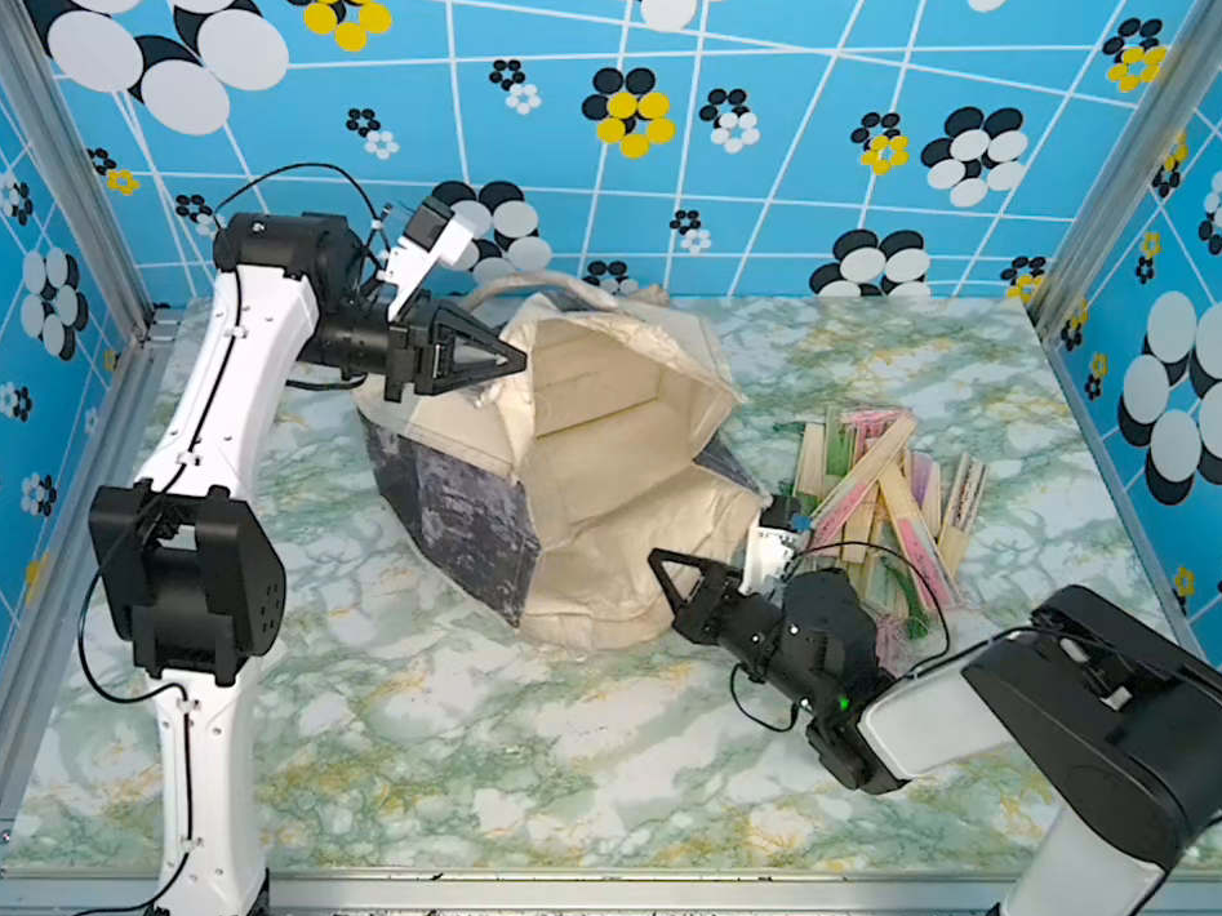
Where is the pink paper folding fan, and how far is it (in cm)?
(879, 438), 105.1 cm
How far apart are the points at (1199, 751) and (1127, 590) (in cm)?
57.6
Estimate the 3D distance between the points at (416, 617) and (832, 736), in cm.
42.3
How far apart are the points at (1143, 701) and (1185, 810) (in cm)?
5.9
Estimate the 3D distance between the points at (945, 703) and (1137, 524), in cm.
64.7
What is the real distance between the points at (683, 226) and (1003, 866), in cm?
74.4
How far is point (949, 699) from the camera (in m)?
0.600
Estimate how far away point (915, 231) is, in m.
1.171
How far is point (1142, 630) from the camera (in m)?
0.532
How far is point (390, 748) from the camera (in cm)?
87.8
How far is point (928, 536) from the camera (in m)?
0.977
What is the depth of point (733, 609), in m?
0.809
